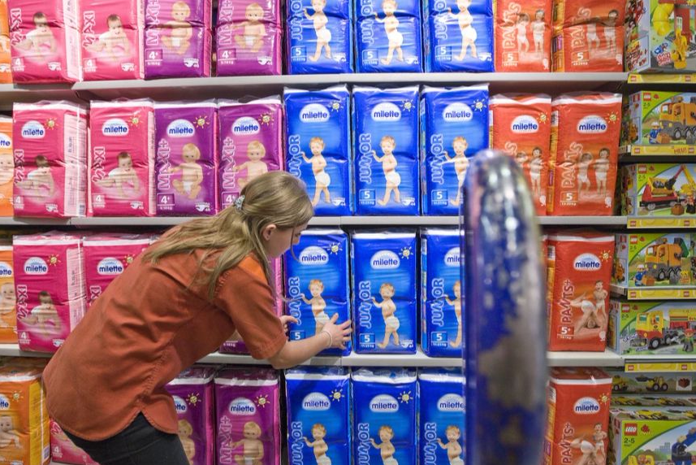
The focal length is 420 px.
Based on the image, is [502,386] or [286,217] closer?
[502,386]

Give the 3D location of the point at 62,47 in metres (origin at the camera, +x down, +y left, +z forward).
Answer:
(-0.82, 1.27, 1.88)

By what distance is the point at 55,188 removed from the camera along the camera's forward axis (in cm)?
189

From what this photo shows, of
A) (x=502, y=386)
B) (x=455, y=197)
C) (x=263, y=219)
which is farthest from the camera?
(x=455, y=197)

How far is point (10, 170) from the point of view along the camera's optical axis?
196cm

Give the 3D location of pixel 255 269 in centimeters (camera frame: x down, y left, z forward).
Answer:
(11, 27, 123)

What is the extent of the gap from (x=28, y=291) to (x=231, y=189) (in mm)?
1026

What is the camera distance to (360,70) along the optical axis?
180 centimetres

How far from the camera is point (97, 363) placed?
46.8 inches

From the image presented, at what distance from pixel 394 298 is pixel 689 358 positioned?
1321 mm

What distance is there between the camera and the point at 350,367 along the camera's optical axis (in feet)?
6.26

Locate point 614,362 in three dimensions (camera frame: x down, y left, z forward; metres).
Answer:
(0.56, -1.14, 1.80)

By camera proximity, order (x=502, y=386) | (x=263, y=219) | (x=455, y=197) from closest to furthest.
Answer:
(x=502, y=386) < (x=263, y=219) < (x=455, y=197)

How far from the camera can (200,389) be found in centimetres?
183

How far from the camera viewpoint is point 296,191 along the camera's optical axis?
130 centimetres

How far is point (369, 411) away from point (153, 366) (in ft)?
3.09

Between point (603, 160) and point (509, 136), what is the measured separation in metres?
0.41

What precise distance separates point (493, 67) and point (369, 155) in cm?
64

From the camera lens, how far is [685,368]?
1827mm

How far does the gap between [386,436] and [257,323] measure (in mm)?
917

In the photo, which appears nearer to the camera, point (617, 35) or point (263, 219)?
point (263, 219)

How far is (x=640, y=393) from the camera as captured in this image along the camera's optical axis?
214 cm

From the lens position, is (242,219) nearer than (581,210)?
Yes
